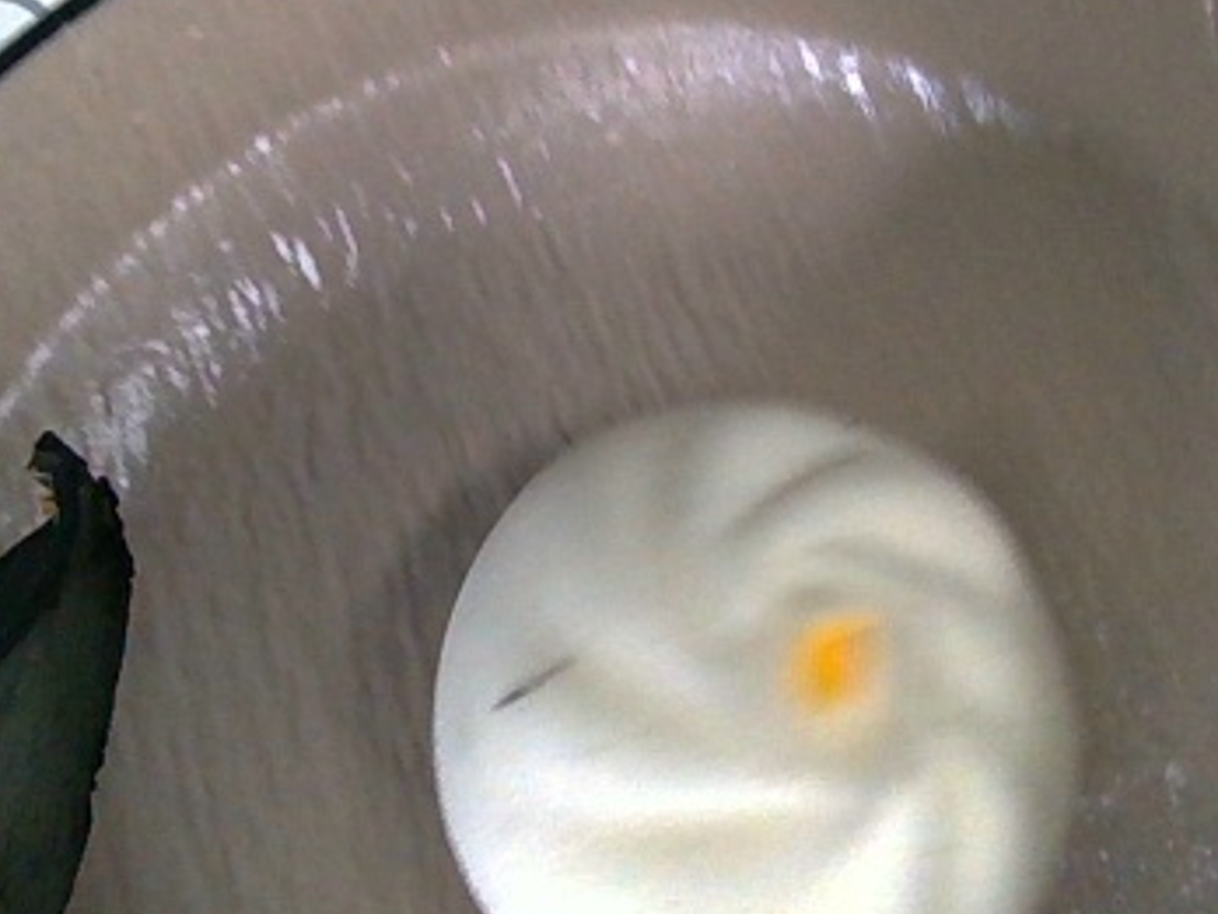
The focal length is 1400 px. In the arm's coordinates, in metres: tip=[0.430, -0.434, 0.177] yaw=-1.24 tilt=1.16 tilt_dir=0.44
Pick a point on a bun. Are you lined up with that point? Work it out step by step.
Bun: pixel (754, 726)
Spot straight below the gripper: (720, 639)
Gap right in the image ≈ 0.002 m
Gap up in the image ≈ -0.008 m
Image right, in the arm's axes = (cos(yaw), sin(yaw)) = (cos(-1.24), sin(-1.24)) = (0.325, -0.946)
Image up, in the arm's axes = (-sin(yaw), cos(yaw)) = (0.946, 0.325)
Move = gap right · image right + gap up · image up = 0.002 · (0.325, -0.946) + (-0.008) · (0.946, 0.325) = (-0.007, -0.004) m
New position = tip + move = (0.430, -0.434) + (-0.007, -0.004) = (0.423, -0.438) m
Distance to move = √((-0.007)² + (-0.004)²) = 0.008 m
Lined up (within 0.02 m)? 0.008 < 0.02, so yes
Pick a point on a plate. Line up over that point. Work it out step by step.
Plate: pixel (495, 201)
Spot straight below the gripper: (720, 639)
Gap right in the image ≈ -0.027 m
Gap up in the image ≈ 0.065 m
Image right, in the arm's axes = (cos(yaw), sin(yaw)) = (cos(-1.24), sin(-1.24)) = (0.325, -0.946)
Image up, in the arm's axes = (-sin(yaw), cos(yaw)) = (0.946, 0.325)
Move = gap right · image right + gap up · image up = -0.027 · (0.325, -0.946) + 0.065 · (0.946, 0.325) = (0.053, 0.047) m
New position = tip + move = (0.430, -0.434) + (0.053, 0.047) = (0.483, -0.387) m
Distance to move = √(0.053² + 0.047²) = 0.071 m
Lined up before the move (within 0.02 m)? 0.071 ≥ 0.02, so no
